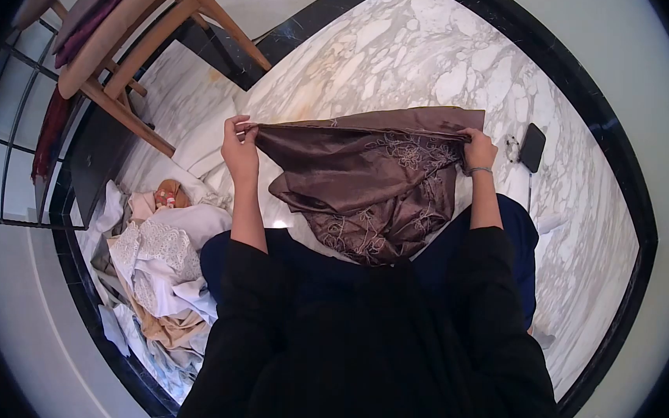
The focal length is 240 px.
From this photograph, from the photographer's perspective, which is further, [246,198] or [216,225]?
[216,225]

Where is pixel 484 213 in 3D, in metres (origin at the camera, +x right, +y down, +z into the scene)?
(0.283, 0.012, 0.392)

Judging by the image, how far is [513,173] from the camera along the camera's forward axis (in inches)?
21.87

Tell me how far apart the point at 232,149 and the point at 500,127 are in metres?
0.723

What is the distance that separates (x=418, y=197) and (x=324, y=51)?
51.7 cm

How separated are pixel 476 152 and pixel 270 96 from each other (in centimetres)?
56.5

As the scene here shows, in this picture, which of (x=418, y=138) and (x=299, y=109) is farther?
(x=299, y=109)

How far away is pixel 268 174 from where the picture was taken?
0.609 m

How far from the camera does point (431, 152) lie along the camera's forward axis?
0.558 meters

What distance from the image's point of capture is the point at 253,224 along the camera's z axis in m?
0.391

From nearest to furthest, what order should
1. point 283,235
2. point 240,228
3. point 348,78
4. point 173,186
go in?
point 240,228
point 283,235
point 173,186
point 348,78

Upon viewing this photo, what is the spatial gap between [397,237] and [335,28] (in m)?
0.679

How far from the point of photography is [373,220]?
57.8cm

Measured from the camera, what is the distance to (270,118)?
2.029 ft

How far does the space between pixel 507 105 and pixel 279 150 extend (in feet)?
2.329

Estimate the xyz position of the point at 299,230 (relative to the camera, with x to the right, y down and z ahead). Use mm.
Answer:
(-87, 53, 592)

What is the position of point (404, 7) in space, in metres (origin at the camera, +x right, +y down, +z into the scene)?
(0.256, -0.724, 0.612)

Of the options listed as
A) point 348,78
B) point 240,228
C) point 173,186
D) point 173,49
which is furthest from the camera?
point 173,49

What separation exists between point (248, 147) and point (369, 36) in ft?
1.851

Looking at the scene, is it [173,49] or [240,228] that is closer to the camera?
[240,228]

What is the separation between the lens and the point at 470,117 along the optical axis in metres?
0.557

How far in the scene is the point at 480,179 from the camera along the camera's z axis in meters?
0.410

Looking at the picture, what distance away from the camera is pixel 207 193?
59.2 centimetres
